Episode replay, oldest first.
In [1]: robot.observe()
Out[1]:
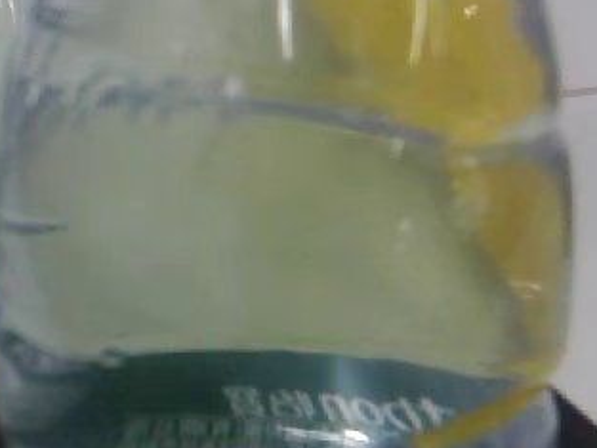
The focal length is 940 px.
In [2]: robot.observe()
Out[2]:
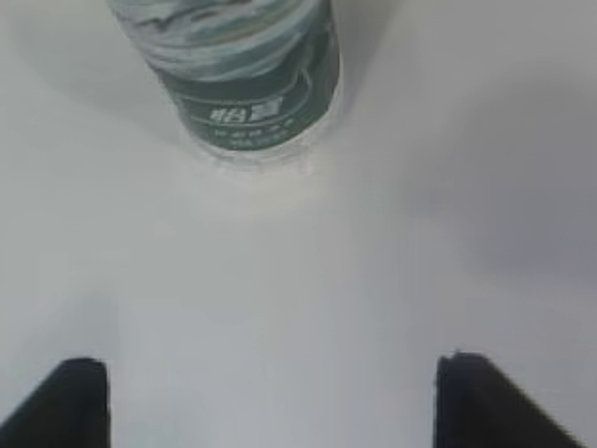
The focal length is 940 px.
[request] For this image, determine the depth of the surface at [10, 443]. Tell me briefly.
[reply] About 0.094 m.
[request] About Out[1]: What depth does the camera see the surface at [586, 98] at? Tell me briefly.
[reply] About 0.367 m from the camera.
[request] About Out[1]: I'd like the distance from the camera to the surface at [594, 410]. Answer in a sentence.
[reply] The depth is 0.234 m.
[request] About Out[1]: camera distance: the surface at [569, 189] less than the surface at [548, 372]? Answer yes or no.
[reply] no
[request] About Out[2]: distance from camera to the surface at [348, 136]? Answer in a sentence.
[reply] It's about 0.338 m away.
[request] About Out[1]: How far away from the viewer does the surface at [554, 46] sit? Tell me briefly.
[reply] About 0.402 m.
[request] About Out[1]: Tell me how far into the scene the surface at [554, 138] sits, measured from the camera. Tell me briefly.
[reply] About 0.340 m.
